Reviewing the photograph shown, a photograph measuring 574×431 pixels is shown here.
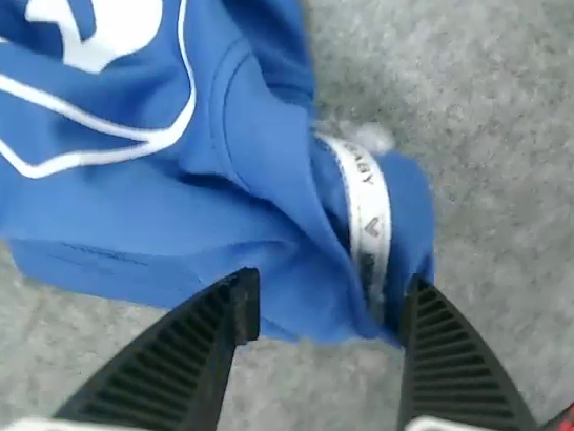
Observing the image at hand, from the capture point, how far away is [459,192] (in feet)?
0.60

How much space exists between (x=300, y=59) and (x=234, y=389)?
132 millimetres

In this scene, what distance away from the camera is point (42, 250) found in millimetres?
171

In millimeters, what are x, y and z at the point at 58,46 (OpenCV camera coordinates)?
(-72, -53, 148)

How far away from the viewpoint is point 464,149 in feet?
0.58

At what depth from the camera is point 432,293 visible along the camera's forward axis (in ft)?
0.40

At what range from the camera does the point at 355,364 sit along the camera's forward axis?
0.654 feet

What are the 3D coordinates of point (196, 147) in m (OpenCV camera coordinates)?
(-0.029, -0.022, 0.151)

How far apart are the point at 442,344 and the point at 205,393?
0.05 m

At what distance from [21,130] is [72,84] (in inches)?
0.86

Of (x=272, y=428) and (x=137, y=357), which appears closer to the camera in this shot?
(x=137, y=357)

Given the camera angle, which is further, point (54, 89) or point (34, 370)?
point (34, 370)

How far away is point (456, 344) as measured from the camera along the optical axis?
10.1 centimetres

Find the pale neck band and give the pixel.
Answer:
[367, 217]

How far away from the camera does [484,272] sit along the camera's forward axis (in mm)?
192

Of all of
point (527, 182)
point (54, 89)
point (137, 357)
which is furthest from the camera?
point (527, 182)

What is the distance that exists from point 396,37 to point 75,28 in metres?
0.10

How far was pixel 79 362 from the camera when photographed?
0.613 feet
